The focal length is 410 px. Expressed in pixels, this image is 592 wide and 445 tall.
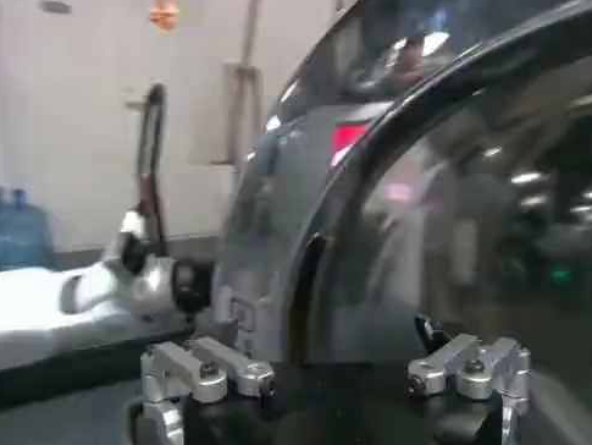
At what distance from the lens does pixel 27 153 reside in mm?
2974

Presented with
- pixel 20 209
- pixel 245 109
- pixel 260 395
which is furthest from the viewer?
pixel 20 209

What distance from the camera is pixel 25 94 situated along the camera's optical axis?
2.91 m

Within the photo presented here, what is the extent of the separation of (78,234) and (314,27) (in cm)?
250.1

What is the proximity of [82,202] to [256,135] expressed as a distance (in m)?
2.10

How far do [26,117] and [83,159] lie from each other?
0.45 meters

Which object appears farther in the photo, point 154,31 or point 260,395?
point 154,31

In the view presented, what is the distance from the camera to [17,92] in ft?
9.48

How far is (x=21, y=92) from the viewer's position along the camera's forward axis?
114.26 inches

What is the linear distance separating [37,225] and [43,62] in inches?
47.01

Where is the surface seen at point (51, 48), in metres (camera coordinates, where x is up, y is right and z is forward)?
(1.236, -1.737, 2.944)

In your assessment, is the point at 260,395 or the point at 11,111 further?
the point at 11,111

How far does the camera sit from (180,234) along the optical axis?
3537 mm

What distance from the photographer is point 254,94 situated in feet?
5.49

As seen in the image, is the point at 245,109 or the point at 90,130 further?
the point at 90,130

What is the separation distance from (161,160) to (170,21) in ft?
3.57

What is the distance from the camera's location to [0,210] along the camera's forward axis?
2614 millimetres

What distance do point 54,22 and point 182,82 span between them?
931 mm

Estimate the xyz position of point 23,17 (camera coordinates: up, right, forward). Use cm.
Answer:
(139.6, -186.1, 284.0)

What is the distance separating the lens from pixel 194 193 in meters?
3.53

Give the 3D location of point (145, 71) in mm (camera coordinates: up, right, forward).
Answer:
(1182, -1178, 3233)

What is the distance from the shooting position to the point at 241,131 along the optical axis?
1695 mm

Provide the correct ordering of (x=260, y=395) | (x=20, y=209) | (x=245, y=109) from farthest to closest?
(x=20, y=209) → (x=245, y=109) → (x=260, y=395)
